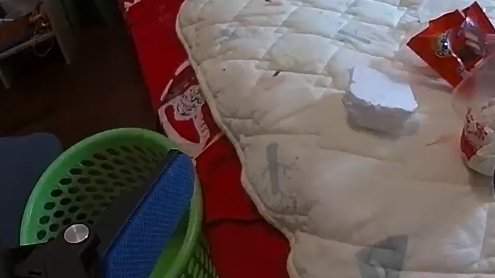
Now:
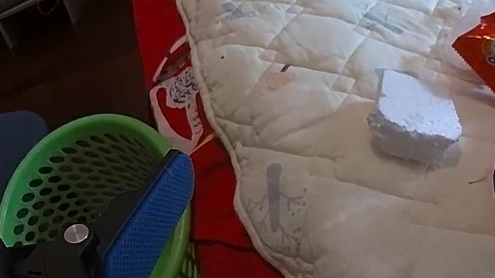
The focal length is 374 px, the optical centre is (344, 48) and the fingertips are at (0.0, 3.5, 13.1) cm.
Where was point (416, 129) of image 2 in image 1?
[379, 103]
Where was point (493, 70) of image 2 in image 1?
[442, 61]
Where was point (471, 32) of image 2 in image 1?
[422, 33]
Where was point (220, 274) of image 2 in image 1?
[230, 249]
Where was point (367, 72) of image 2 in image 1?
[341, 71]
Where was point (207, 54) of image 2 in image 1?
[210, 69]
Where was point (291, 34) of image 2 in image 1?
[279, 48]
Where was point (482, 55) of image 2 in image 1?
[432, 50]
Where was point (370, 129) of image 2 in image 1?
[345, 107]
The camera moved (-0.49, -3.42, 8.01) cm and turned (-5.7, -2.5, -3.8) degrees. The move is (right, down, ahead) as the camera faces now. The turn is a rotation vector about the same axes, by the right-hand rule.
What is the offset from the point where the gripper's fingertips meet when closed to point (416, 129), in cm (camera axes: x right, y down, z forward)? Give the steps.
In image 1: (379, 103)
Lens distortion: small
With the camera's turn undone = (379, 103) rotated by (5.7, 2.5, 3.8) degrees = (393, 68)
Disparity in y = 68 - 129 = -61 px
Pixels from centre = 68 - 48 = 20 px
Depth = (focal length * move down - pixels from centre * move ahead) / disparity = (374 * (-3.42) - 20 * 8.01) / (-61) = (-1279.08 - 160.2) / (-61) = -1439.28 / (-61) = 23.6 cm
Right of the camera ~ 4.7 cm
Down from the camera ~ 5.3 cm
Offset = (right, down, depth) - fingertips = (4.7, 5.3, 23.6) - (0.0, 3.5, 13.1) = (4.7, 1.8, 10.5) cm
Would closing now pinch that exact spot? no
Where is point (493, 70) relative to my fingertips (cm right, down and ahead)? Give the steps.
In image 1: (442, 61)
Lens distortion: small
With the camera's turn undone = (442, 61) rotated by (5.7, 2.5, 3.8) degrees = (460, 31)
Disparity in y = 31 - 70 = -39 px
Pixels from centre = 31 - 48 = -17 px
Depth = (focal length * move down - pixels from centre * move ahead) / disparity = (374 * (-3.42) - (-17) * 8.01) / (-39) = (-1279.08 - (-136.17)) / (-39) = -1142.91 / (-39) = 29.3 cm
Right of the camera ~ 12.4 cm
Down from the camera ~ 1.8 cm
Offset = (right, down, depth) - fingertips = (12.4, 1.8, 29.3) - (0.0, 3.5, 13.1) = (12.4, -1.7, 16.2) cm
Would closing now pinch that exact spot? no
